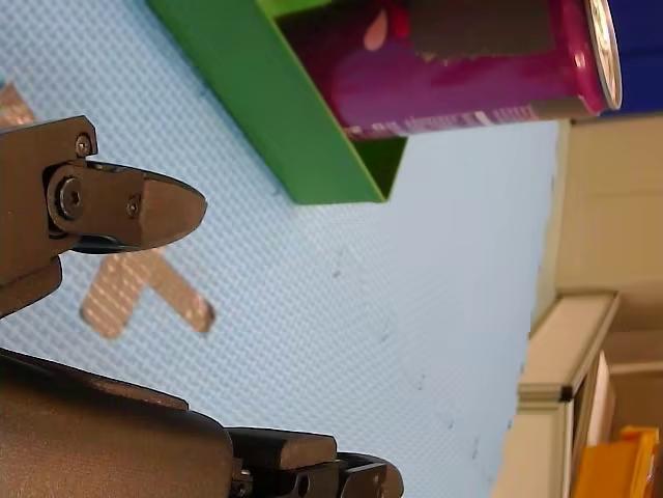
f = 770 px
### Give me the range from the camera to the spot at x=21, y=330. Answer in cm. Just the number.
21.8

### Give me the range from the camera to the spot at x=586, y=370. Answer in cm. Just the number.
135.4

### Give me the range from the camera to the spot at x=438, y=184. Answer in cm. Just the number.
47.3

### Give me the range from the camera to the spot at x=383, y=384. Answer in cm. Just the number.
40.0

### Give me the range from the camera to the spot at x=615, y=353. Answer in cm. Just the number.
164.6

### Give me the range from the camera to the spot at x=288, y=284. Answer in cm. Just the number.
33.4

